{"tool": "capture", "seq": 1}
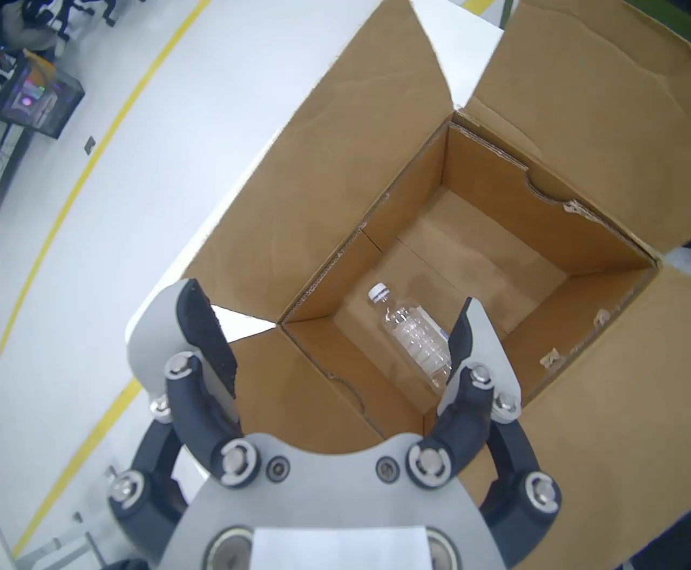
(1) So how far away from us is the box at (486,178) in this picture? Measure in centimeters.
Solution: 30
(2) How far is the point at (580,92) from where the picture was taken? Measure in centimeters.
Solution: 18
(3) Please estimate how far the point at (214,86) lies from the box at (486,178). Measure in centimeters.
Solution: 171
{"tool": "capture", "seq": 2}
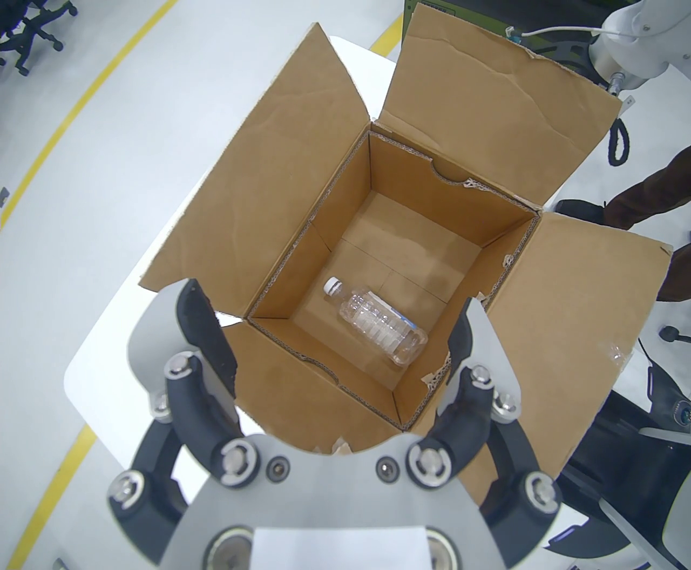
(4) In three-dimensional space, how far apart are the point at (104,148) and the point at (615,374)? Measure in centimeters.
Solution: 214
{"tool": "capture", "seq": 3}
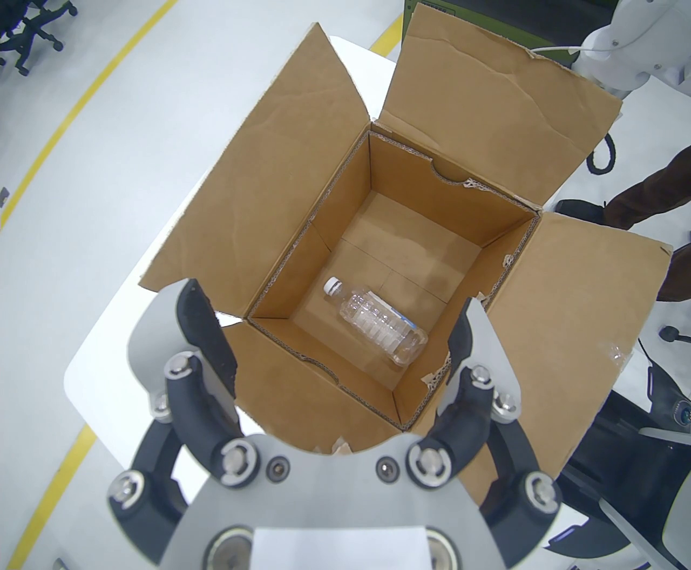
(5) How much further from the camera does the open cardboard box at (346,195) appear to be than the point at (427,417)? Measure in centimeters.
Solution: 11
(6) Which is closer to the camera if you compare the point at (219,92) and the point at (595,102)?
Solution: point at (595,102)
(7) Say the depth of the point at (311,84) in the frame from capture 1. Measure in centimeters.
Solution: 120
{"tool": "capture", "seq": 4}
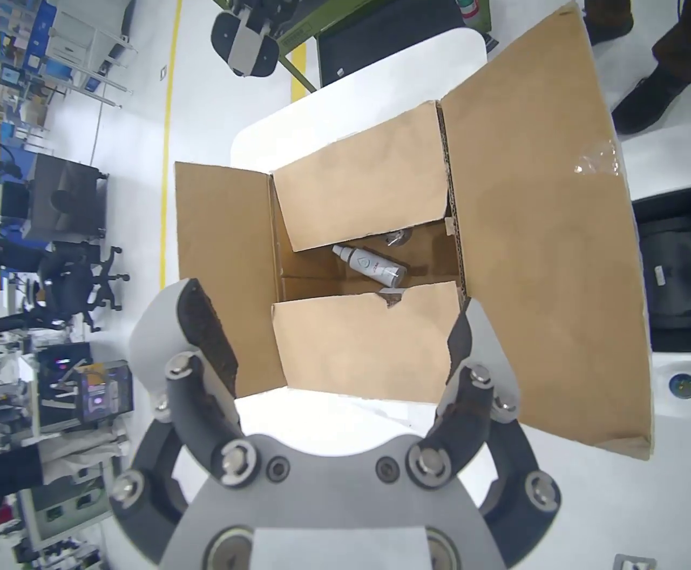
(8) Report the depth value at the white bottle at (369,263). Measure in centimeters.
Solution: 42
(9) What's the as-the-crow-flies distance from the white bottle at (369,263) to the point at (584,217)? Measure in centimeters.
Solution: 29
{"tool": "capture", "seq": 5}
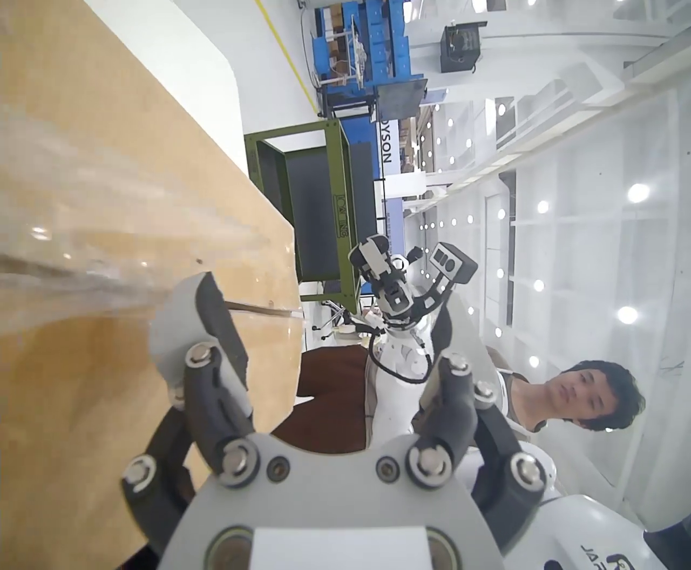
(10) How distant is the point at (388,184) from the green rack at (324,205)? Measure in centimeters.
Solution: 515
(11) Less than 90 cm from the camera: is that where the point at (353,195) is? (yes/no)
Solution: No.
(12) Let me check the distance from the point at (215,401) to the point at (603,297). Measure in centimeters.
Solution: 532
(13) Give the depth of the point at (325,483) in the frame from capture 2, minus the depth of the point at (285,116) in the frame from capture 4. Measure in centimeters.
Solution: -52
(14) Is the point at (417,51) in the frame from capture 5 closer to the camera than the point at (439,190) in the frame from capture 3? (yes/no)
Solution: No.
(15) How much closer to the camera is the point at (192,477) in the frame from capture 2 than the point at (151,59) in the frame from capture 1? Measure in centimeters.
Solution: 111
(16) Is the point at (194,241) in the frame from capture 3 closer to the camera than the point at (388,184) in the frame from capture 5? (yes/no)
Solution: Yes.
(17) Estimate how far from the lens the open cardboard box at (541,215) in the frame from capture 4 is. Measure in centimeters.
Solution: 17
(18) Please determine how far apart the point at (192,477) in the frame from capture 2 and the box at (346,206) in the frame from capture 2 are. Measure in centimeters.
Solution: 57
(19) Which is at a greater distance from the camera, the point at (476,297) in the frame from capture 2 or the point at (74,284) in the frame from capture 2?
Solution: point at (74,284) in the frame from capture 2
